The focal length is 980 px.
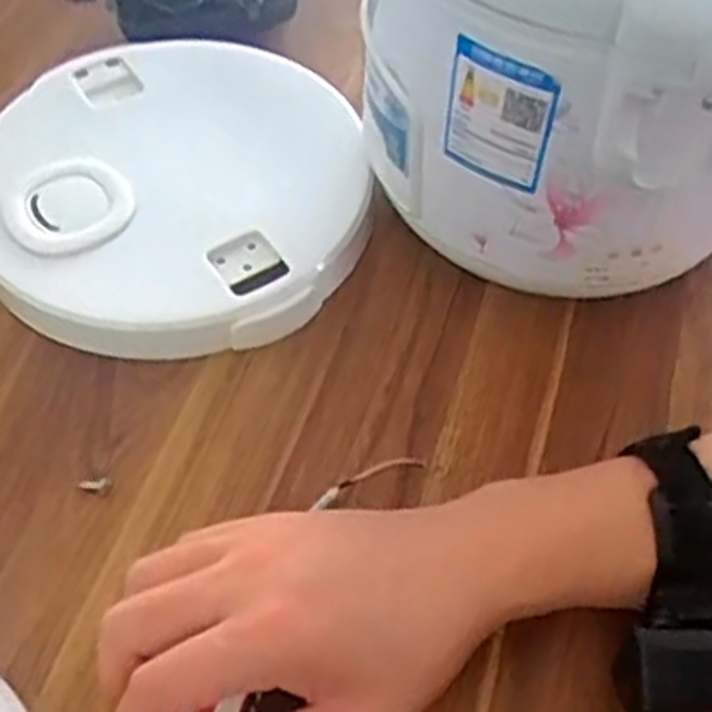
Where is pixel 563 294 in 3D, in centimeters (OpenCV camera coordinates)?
(10.3, -3.0, 47.9)

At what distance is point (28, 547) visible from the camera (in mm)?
440

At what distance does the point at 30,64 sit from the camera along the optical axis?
0.620 metres

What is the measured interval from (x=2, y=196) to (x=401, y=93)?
21.4cm

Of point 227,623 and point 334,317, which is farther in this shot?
point 334,317

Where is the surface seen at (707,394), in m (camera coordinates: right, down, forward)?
(0.174, 0.020, 0.469)

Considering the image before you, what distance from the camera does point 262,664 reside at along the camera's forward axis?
34.3 centimetres

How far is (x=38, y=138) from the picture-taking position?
543mm

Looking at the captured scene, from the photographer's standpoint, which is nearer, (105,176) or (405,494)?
(405,494)

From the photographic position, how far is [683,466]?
38.0cm

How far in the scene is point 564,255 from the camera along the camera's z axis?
0.446 meters

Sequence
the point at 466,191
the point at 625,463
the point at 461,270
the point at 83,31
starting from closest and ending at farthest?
1. the point at 625,463
2. the point at 466,191
3. the point at 461,270
4. the point at 83,31

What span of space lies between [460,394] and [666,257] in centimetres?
12.0

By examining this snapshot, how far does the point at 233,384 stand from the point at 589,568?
0.657 ft

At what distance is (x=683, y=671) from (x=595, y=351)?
0.169 metres

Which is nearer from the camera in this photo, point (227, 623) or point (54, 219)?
point (227, 623)

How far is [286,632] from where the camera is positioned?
13.43 inches

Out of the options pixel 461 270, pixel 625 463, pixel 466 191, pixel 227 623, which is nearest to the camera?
pixel 227 623

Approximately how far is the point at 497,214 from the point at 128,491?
0.206 metres

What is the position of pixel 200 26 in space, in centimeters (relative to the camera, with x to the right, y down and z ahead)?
(-9.3, -20.1, 60.8)

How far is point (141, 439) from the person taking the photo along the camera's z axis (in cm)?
46.6

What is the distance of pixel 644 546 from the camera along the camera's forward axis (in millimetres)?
363

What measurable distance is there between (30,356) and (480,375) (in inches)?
8.61
